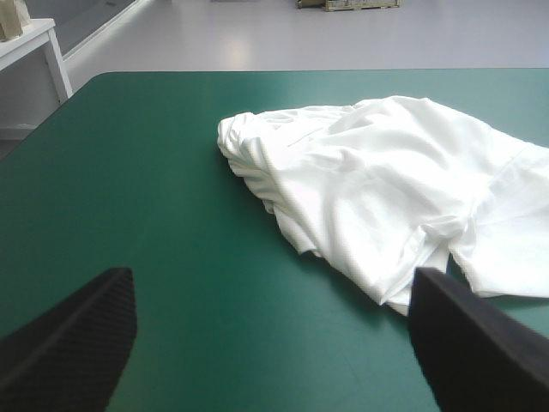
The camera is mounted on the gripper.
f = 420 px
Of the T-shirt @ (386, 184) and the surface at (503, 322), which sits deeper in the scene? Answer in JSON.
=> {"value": "T-shirt @ (386, 184)"}
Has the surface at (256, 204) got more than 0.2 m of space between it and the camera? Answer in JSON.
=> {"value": true}
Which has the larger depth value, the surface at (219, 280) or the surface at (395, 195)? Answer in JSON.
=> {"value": "surface at (395, 195)"}
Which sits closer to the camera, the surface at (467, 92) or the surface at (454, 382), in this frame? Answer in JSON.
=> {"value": "surface at (454, 382)"}
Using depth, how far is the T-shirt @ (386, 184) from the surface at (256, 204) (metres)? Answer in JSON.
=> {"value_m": 0.117}
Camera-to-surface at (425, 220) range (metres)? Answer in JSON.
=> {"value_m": 0.346}
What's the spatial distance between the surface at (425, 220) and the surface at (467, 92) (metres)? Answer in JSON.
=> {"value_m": 0.291}
